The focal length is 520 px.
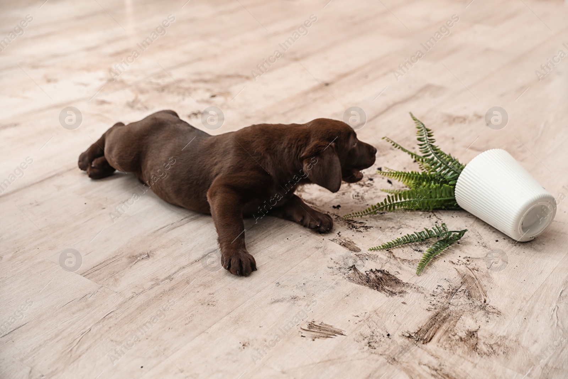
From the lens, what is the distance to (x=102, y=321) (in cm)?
228

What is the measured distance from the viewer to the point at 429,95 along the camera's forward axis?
4.66 meters

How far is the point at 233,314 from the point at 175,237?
0.73 meters

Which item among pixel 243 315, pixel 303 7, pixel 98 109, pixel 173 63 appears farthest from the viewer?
pixel 303 7

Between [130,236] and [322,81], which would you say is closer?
[130,236]

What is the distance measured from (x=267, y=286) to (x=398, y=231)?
33.9 inches

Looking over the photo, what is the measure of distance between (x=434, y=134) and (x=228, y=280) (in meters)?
2.18

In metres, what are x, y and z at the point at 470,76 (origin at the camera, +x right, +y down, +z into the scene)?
(1.80, -1.09, 5.04)

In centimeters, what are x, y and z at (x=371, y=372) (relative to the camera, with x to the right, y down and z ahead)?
(34, 71, 202)

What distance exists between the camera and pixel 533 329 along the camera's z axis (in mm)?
2223

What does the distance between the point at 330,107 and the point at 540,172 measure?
1.74 m

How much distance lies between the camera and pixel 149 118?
128 inches

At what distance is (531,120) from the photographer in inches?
164

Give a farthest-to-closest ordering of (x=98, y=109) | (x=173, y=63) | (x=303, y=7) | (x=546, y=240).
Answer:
(x=303, y=7) → (x=173, y=63) → (x=98, y=109) → (x=546, y=240)

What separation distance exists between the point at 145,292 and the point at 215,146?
0.91 m

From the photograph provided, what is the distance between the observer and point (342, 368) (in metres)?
2.04

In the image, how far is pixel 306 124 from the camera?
9.53ft

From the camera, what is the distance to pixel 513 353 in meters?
2.10

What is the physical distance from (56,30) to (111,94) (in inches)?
98.9

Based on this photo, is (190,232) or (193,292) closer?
(193,292)

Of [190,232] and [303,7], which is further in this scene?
[303,7]

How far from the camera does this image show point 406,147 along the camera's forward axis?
3.79 m

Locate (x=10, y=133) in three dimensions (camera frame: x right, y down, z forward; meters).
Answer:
(-2.10, -0.43, 4.01)
